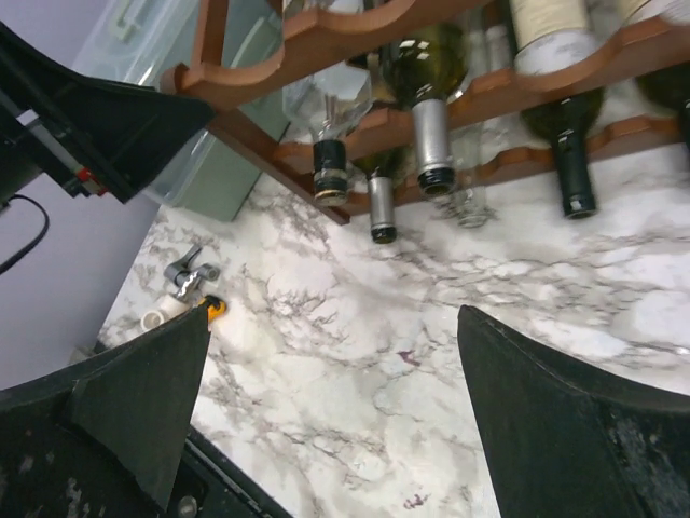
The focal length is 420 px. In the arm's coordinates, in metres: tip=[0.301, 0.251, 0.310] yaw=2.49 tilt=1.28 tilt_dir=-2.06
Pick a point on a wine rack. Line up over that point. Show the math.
Wine rack: at (319, 38)
Spot straight below the gripper: (496, 384)
Gap right in the image ~ -0.033 m
Gap up in the image ~ 0.191 m
Image right, in the arm's axes = (cos(yaw), sin(yaw)) = (cos(2.49), sin(2.49)) = (-0.795, 0.606)
Image up, in the arm's axes = (-sin(yaw), cos(yaw)) = (-0.606, -0.795)
Move = gap right * image right + gap up * image up = -0.033 * (-0.795, 0.606) + 0.191 * (-0.606, -0.795) = (-0.090, -0.172) m
Goal = tip + move = (0.301, 0.251) + (-0.090, -0.172) = (0.211, 0.079) m
Distance to move = sqrt((-0.090)**2 + (-0.172)**2) = 0.194 m
Lined up already (within 0.02 m)? 0.194 >= 0.02, so no
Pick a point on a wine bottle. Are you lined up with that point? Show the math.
Wine bottle: at (425, 64)
Spot straight below the gripper: (496, 384)
Gap right in the image ~ 0.010 m, ignoring height (the point only appears left of the landing spot because of the viewpoint)
Gap up in the image ~ 0.224 m
Image right, in the arm's axes = (cos(yaw), sin(yaw)) = (cos(2.49), sin(2.49)) = (-0.795, 0.606)
Image up, in the arm's axes = (-sin(yaw), cos(yaw)) = (-0.606, -0.795)
Move = gap right * image right + gap up * image up = 0.010 * (-0.795, 0.606) + 0.224 * (-0.606, -0.795) = (-0.144, -0.172) m
Goal = tip + move = (0.301, 0.251) + (-0.144, -0.172) = (0.157, 0.079) m
Distance to move = sqrt((-0.144)**2 + (-0.172)**2) = 0.224 m
Lined up (within 0.02 m)? 0.224 >= 0.02, so no
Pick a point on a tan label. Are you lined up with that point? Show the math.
Tan label: at (537, 18)
Spot straight below the gripper: (496, 384)
Gap right in the image ~ 0.097 m
Gap up in the image ~ 0.309 m
Image right, in the arm's axes = (cos(yaw), sin(yaw)) = (cos(2.49), sin(2.49)) = (-0.795, 0.606)
Image up, in the arm's axes = (-sin(yaw), cos(yaw)) = (-0.606, -0.795)
Move = gap right * image right + gap up * image up = 0.097 * (-0.795, 0.606) + 0.309 * (-0.606, -0.795) = (-0.264, -0.187) m
Goal = tip + move = (0.301, 0.251) + (-0.264, -0.187) = (0.037, 0.064) m
Distance to move = sqrt((-0.264)**2 + (-0.187)**2) = 0.324 m
Lined up (within 0.02 m)? 0.324 >= 0.02, so no
